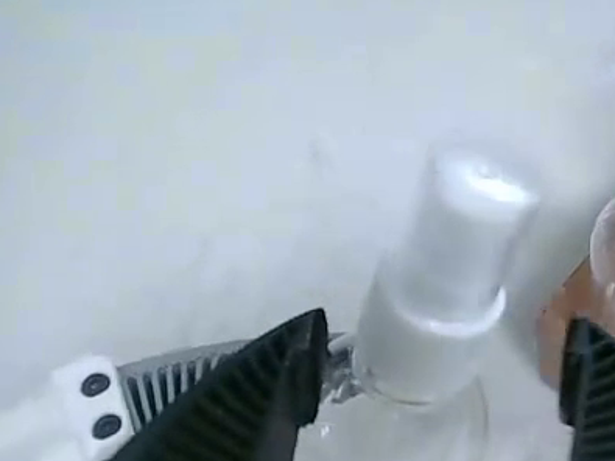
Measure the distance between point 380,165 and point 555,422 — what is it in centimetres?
15.8

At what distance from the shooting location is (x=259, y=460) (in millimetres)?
94

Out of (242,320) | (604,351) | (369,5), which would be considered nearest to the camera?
(604,351)

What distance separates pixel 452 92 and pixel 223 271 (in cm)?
15.3

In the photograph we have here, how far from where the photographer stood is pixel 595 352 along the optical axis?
0.12m

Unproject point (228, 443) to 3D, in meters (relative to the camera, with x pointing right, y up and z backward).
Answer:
(-0.010, -0.028, -0.094)

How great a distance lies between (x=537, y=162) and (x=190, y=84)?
0.751ft

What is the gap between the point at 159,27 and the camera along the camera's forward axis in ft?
1.66

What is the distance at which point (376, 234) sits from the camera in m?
0.33

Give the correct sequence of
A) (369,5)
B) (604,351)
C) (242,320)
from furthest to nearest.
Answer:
(369,5) → (242,320) → (604,351)

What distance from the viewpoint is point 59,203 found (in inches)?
16.53

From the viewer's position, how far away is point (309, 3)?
0.47m

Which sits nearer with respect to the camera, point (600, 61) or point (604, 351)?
point (604, 351)

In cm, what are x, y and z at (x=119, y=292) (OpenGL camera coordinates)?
(-9.3, -3.1, -36.2)

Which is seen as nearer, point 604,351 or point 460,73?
point 604,351

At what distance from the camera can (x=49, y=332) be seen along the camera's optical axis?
36.1cm

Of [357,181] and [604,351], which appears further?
[357,181]

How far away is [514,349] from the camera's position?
0.27m

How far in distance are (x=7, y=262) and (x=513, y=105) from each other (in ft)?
0.93

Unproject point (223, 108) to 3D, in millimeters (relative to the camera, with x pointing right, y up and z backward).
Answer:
(-49, 73, -426)

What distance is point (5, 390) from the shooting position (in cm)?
34.8

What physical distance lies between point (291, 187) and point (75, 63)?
230 mm

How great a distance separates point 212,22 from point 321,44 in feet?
0.31
